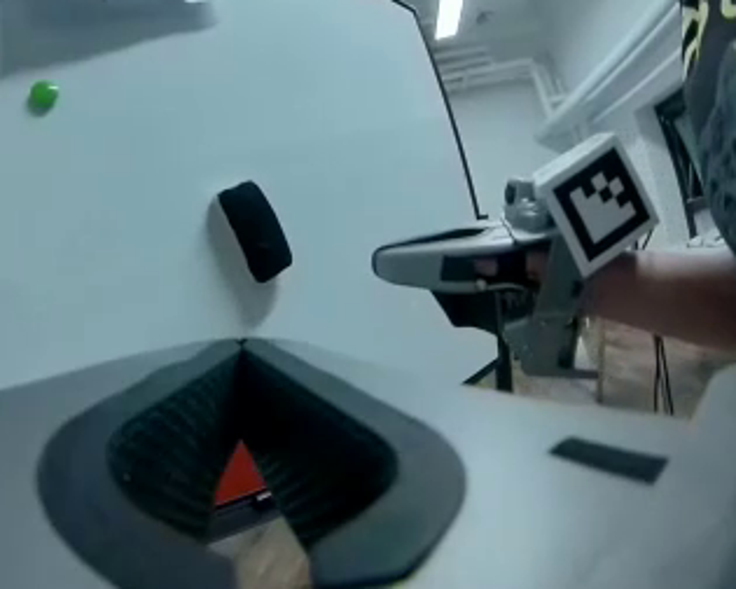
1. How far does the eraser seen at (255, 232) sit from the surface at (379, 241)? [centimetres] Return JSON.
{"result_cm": 23.7}
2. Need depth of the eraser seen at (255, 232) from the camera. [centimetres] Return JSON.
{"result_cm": 37.5}
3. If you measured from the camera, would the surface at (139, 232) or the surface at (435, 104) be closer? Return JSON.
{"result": "surface at (139, 232)"}
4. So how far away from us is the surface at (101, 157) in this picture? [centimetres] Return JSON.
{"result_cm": 26.6}
